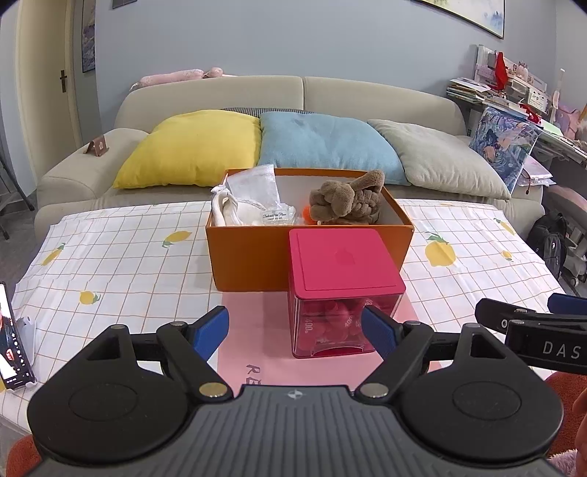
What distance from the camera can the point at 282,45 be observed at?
1.158m

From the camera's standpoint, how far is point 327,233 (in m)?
0.337

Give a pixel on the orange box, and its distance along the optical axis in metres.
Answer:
[250,264], 0.376 metres

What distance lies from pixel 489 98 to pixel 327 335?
1.532 meters

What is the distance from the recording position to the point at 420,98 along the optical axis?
1.237 m

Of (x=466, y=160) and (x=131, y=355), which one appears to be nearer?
(x=131, y=355)

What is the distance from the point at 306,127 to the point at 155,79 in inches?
39.80

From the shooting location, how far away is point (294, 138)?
2.331 ft

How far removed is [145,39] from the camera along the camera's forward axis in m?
1.013

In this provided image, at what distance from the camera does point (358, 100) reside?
1.210 meters

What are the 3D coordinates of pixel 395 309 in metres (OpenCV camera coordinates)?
(0.115, 0.073, 0.291)

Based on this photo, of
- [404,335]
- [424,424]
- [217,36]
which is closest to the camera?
[424,424]

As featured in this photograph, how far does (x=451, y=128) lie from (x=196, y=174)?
4.633 feet

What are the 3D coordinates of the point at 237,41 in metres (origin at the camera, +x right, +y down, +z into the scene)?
(-0.299, -1.069, 1.122)

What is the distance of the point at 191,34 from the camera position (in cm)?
105.5

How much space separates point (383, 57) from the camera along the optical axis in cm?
122.1

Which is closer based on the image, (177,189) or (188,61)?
(177,189)

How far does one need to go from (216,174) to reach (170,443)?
66.6 centimetres

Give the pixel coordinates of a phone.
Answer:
(10,341)

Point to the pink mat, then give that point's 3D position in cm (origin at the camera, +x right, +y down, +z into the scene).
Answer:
[256, 330], at (-5.1, 11.5, 35.5)
